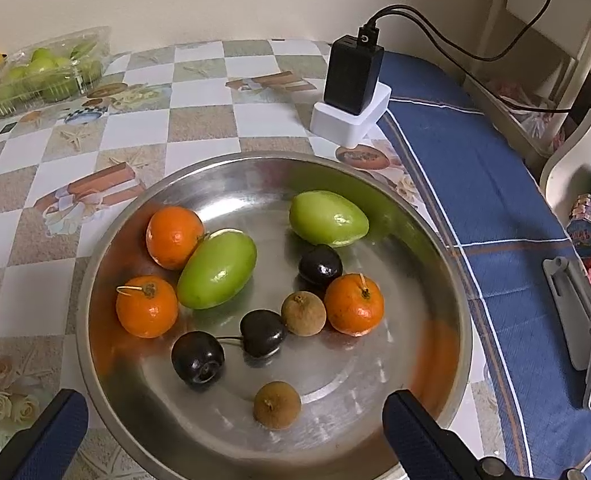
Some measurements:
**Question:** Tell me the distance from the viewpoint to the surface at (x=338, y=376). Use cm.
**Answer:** That's 19.5 centimeters.

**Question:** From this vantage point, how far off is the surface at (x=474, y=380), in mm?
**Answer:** Roughly 203 millimeters from the viewpoint.

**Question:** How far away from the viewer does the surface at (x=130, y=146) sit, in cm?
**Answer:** Somewhere near 29.2 centimeters.

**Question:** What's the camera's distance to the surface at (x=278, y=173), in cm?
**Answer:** 25.7 centimeters from the camera.

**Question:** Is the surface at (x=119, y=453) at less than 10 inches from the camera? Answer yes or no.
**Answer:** yes

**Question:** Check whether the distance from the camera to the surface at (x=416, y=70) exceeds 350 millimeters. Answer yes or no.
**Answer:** yes

